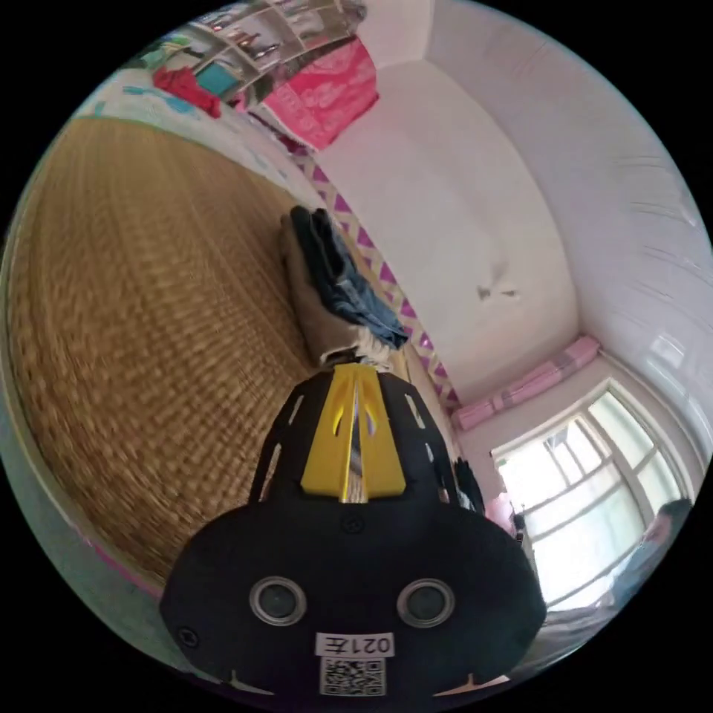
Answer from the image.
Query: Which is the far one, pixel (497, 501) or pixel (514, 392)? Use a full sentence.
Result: Measured from the camera, the farther of pixel (497, 501) and pixel (514, 392) is pixel (514, 392).
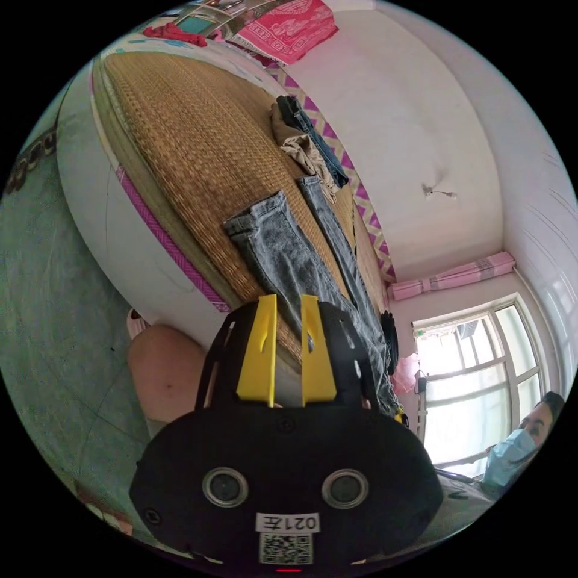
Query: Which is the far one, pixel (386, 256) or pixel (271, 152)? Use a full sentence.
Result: Measured from the camera, the farther of pixel (386, 256) and pixel (271, 152) is pixel (386, 256).
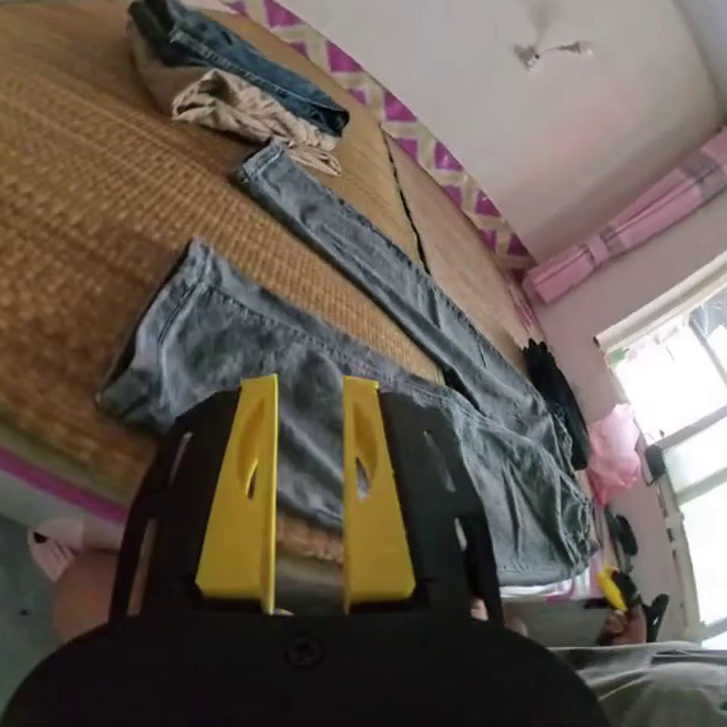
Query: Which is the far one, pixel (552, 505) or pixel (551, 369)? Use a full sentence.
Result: Measured from the camera, the farther of pixel (552, 505) and pixel (551, 369) is pixel (551, 369).
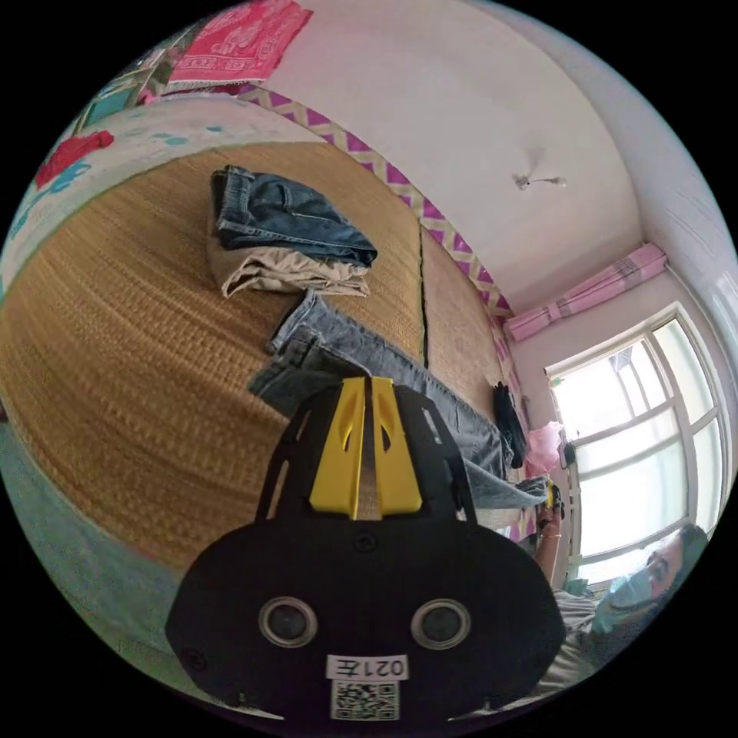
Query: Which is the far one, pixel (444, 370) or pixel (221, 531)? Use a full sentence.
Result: Measured from the camera, the farther of pixel (444, 370) and pixel (221, 531) is pixel (444, 370).
